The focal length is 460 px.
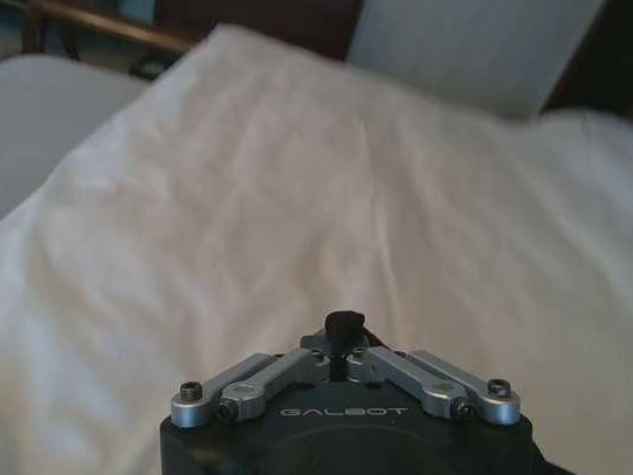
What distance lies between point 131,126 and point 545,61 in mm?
3207

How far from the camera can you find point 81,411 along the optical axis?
0.292 m

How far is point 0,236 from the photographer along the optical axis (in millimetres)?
408

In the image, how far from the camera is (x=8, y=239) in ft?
1.313

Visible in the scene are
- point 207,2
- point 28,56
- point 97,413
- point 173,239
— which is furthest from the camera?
point 207,2

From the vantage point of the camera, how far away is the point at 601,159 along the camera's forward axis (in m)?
1.161

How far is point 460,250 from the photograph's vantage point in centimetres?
63.0

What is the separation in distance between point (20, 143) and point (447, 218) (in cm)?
75.8

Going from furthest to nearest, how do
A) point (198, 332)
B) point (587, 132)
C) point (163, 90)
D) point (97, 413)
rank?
point (587, 132) > point (163, 90) > point (198, 332) > point (97, 413)

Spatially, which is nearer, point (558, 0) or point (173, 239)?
point (173, 239)

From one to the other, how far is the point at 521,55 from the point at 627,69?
24.39 inches

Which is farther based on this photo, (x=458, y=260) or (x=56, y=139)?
(x=56, y=139)

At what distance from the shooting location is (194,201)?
52.4 centimetres

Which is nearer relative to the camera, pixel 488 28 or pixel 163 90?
pixel 163 90

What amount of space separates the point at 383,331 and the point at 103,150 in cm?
43.4

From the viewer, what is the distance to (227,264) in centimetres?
44.5

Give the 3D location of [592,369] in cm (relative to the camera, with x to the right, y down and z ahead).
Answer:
(30.0, 14.3, 50.9)

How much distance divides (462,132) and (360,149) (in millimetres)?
466

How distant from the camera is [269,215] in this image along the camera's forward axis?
0.552 m

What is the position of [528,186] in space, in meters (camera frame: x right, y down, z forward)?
(0.434, -0.105, 0.958)

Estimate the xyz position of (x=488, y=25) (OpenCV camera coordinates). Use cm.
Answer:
(110.6, -136.9, 299.3)

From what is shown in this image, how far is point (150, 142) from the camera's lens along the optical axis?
0.632 meters

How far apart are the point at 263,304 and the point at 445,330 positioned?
0.189 meters
